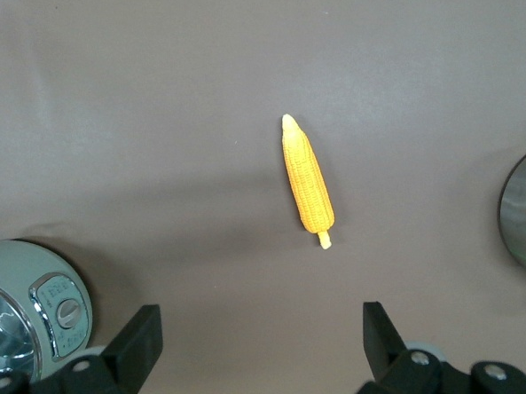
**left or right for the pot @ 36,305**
left

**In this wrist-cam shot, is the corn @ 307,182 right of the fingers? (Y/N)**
Y

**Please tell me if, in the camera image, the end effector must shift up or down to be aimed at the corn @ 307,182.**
up

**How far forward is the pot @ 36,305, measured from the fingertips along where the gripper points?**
approx. 11.1 in

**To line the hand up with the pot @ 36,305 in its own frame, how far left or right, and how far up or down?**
left by 12.6 in and down by 5.5 in

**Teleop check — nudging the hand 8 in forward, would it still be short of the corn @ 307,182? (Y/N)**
Y

